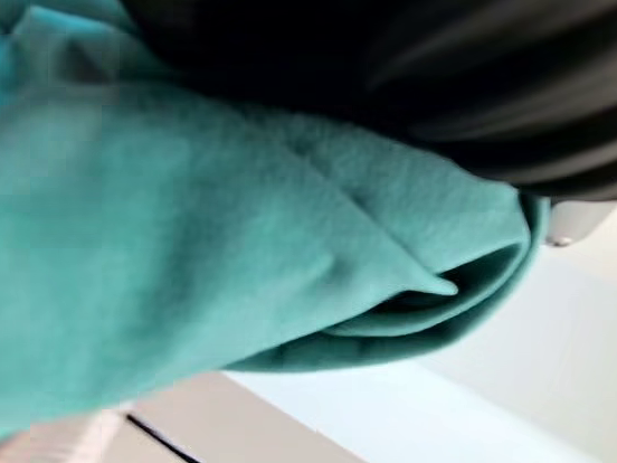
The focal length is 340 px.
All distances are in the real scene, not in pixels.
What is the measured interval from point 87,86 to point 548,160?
0.311 ft

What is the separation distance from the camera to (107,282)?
0.231 ft

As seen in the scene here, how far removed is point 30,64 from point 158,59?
3.5 cm

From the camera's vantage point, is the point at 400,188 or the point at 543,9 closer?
the point at 543,9

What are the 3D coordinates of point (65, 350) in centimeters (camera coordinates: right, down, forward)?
(-4.9, 2.4, 7.1)

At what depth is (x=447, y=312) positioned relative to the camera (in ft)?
0.275

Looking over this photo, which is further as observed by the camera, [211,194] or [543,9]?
[211,194]

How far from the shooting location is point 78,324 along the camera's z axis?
7.1 centimetres

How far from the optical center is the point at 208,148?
0.069 metres

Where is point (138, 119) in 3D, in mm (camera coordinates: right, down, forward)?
(-33, -22, 68)

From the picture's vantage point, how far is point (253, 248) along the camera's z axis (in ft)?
0.233

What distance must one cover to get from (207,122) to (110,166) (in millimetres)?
20

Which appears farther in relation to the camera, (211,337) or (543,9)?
(211,337)

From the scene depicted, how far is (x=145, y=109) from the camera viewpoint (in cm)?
6.8

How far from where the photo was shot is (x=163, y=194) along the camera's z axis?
0.070m

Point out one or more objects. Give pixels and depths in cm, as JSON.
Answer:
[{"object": "teal cloth", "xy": [183, 253], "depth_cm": 7.1}]

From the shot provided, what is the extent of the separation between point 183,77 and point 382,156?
0.044m

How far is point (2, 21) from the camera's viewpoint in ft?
0.312
